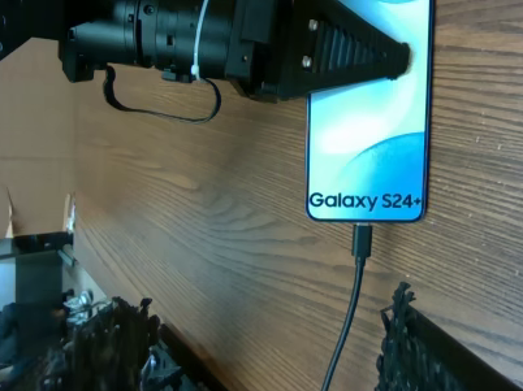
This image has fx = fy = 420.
[request] Compared to the charger @ 363,243, is the phone @ 367,94 down or up on screen?
[reply] Up.
[request] Is it true that advancing the gripper 10cm would make its fingertips overshoot the phone @ 367,94?
[reply] No.
[request] is the robot hand on the right or left of the phone @ 367,94 in this shot?
[reply] Left.
[request] The gripper should back off from the charger @ 363,243; which way should it move sideways?
[reply] Left.
[request] If the gripper moves 40cm forward, will its fingertips undershoot the charger @ 363,243?
[reply] No.
